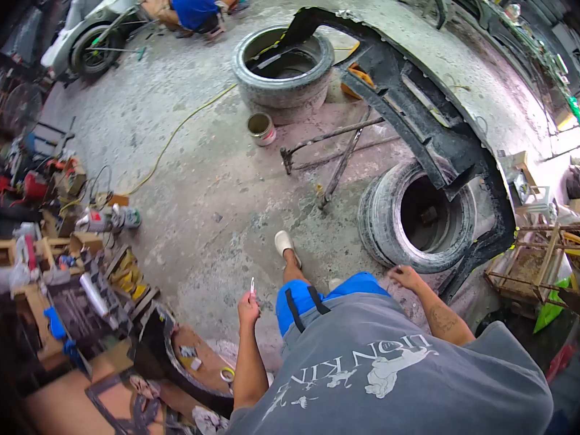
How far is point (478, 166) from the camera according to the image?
2.614ft

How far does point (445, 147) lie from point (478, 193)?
38.07 inches

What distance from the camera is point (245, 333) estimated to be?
0.543 m

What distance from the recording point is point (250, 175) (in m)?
1.438

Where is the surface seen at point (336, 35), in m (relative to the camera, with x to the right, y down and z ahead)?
(0.394, -1.638, 1.468)

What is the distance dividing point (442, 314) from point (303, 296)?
41.0 cm

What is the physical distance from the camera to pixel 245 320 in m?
0.586

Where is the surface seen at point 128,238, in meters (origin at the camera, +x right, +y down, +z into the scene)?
(-1.406, 0.180, 1.559)

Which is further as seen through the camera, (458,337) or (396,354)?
(458,337)

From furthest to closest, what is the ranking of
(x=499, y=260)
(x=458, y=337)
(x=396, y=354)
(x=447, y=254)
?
(x=499, y=260) → (x=447, y=254) → (x=458, y=337) → (x=396, y=354)

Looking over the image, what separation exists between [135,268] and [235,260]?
0.915 m

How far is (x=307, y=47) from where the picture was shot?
119.5 cm

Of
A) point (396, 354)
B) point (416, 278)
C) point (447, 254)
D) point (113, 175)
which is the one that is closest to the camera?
point (396, 354)

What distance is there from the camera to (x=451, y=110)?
0.766 metres

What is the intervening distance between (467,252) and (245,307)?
1099 mm

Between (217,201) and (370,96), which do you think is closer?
(370,96)

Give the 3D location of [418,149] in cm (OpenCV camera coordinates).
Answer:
(61.0, -32.2, 89.5)

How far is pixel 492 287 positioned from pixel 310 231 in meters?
1.591

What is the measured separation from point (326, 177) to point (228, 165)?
2.175ft

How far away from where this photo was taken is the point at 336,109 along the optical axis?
56.84 inches

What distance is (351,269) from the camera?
1.391 metres

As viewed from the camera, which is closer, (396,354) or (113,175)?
(396,354)

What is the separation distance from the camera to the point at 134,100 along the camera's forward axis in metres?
1.531
